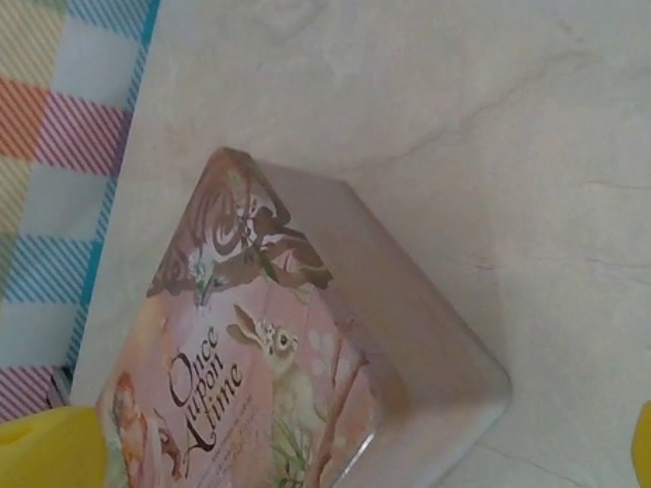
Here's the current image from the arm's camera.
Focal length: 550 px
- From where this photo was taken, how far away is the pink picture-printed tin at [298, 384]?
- about 8.5 inches
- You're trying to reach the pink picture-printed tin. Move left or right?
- left
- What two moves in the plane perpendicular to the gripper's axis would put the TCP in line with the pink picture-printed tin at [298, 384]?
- 1.0 inches left; 3.1 inches down
